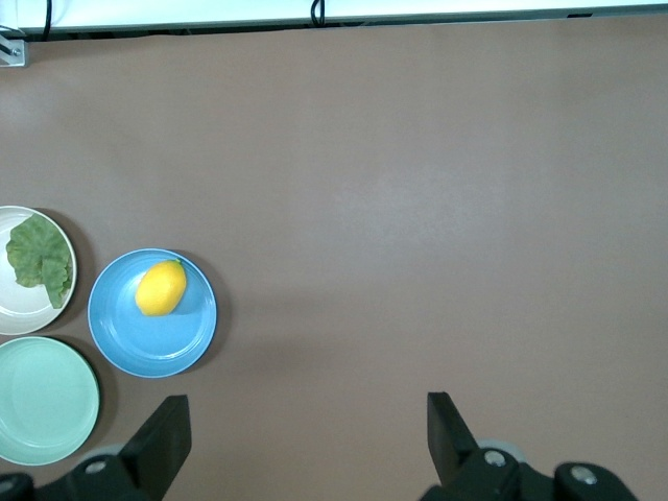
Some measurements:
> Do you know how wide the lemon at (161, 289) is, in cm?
I'd say 6.1 cm.
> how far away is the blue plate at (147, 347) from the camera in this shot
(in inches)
That's 24.8 in.
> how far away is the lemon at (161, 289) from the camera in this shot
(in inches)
22.6 in, roughly.
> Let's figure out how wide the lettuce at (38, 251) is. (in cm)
Somewhere near 9.4 cm.
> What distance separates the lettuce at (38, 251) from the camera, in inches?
Maybe 24.7 in.
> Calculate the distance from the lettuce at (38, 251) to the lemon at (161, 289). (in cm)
That's roughly 23.2 cm.
